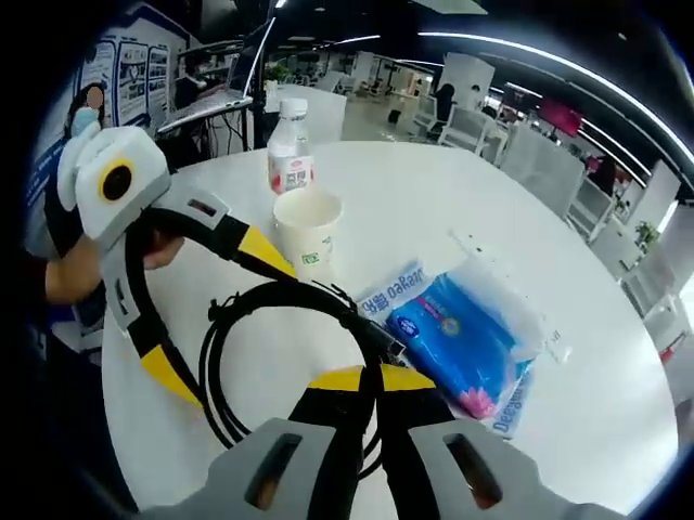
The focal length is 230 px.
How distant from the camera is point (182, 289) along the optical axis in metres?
0.216

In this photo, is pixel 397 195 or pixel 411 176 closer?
pixel 397 195

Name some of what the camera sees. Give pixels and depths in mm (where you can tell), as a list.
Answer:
- blue tissue pack [460,341]: 180 mm
- white table [455,205]: 449 mm
- paper cup [308,230]: 201 mm
- black cable coil [287,358]

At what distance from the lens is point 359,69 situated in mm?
3811

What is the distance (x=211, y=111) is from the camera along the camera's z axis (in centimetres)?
36.9

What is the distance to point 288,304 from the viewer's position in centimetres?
15.8

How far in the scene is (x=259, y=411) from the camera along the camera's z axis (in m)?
0.156

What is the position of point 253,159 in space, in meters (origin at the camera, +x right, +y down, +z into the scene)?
(-0.273, -0.252, 0.466)

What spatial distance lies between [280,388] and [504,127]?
361.2 cm

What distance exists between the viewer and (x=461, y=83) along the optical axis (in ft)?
10.016

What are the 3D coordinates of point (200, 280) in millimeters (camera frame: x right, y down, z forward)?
(-206, 19, 231)

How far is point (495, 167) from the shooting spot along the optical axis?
2.581 ft

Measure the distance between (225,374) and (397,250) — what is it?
0.262 m

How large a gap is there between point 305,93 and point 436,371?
2.189 meters

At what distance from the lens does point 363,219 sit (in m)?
0.359

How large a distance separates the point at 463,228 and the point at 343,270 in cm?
24.5

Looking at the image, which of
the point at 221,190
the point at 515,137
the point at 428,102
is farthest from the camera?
the point at 428,102

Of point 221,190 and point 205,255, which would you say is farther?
point 221,190
